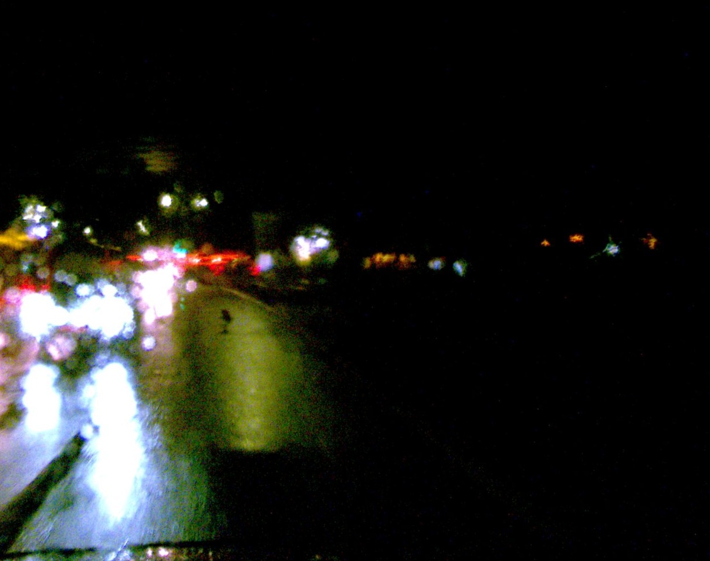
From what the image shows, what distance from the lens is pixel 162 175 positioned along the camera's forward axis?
18248 mm

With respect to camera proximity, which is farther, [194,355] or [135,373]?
[194,355]

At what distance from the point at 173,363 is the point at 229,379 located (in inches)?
69.6

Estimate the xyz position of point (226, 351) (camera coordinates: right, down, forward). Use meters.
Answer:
(-2.64, 1.39, 10.30)

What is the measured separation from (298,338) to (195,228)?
184 ft

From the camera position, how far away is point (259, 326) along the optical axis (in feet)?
47.7

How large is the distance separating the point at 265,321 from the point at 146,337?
4087mm

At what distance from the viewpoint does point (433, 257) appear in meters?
69.5

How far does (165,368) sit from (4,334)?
831cm

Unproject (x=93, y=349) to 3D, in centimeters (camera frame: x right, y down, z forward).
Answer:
(-514, 133, 953)

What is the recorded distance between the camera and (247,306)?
72.3 feet

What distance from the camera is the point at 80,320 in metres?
9.42

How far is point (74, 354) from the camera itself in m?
9.29

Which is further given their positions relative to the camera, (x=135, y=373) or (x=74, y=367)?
(x=74, y=367)

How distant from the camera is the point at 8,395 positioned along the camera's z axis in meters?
6.69

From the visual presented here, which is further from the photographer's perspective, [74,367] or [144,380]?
[74,367]

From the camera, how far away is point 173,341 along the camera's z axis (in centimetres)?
1177

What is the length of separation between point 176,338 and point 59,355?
328cm

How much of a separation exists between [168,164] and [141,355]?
8524 mm

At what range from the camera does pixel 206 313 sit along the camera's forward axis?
18.3m

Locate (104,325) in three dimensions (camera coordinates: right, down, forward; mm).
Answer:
(-5001, 884, 9700)
